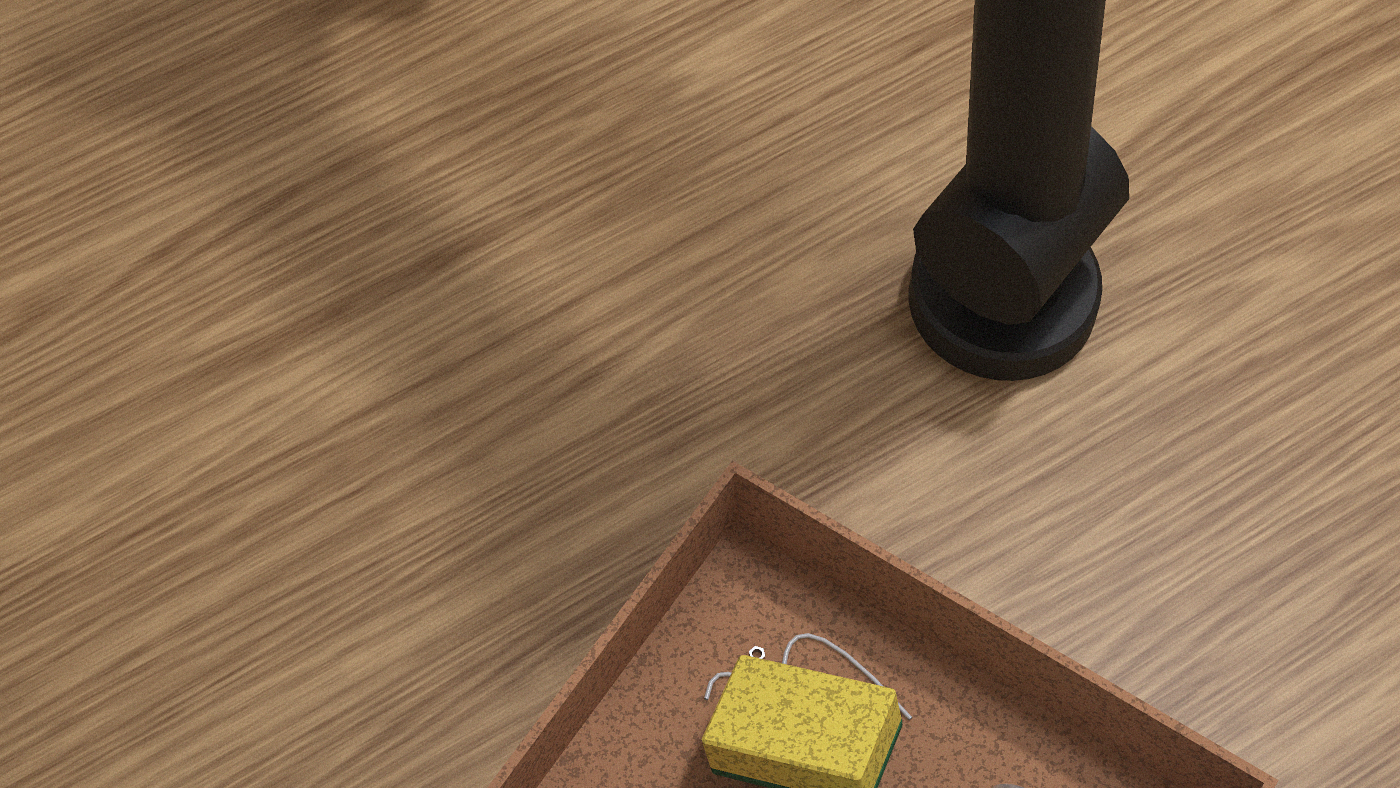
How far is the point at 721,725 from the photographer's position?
1.619 meters

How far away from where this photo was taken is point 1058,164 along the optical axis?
5.442 ft

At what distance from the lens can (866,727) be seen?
5.244 feet

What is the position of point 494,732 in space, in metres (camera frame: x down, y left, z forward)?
(0.219, 0.133, 1.685)

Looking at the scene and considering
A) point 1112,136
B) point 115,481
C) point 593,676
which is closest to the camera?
point 593,676

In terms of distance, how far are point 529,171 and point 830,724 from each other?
0.518 metres

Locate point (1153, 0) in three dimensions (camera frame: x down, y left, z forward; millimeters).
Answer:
(-302, -348, 1999)

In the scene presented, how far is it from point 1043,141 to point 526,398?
1.353ft

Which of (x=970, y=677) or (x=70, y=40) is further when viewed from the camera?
(x=70, y=40)

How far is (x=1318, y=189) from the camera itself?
191.3 centimetres

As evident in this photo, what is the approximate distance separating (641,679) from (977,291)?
1.133 ft

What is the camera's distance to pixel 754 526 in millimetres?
1744

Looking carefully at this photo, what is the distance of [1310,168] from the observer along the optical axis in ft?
6.306

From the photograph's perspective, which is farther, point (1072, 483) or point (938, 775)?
point (1072, 483)

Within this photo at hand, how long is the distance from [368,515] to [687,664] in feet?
0.794

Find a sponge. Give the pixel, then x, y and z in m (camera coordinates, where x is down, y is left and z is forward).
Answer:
(801,728), at (0.206, -0.063, 1.606)

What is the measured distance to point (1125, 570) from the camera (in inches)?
69.00

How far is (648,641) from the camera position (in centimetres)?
171.6
